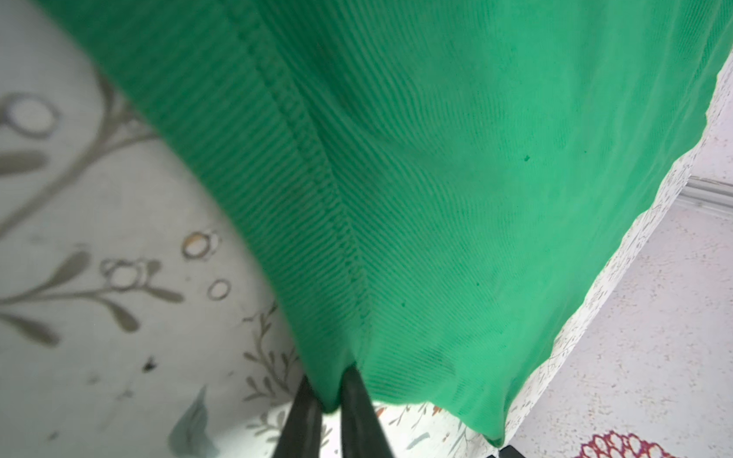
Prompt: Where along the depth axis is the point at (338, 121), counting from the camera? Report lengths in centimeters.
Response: It's roughly 6.4 centimeters from the lens.

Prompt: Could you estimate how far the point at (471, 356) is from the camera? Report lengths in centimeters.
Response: Maybe 18.5 centimeters.

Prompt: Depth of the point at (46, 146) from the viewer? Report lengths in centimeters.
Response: Depth: 3.5 centimeters.

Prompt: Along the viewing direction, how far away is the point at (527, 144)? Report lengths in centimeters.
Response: It's roughly 11.9 centimeters from the lens.

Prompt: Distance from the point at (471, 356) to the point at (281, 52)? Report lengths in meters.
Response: It's about 0.185 meters.

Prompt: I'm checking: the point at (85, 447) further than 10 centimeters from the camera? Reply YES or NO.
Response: NO.

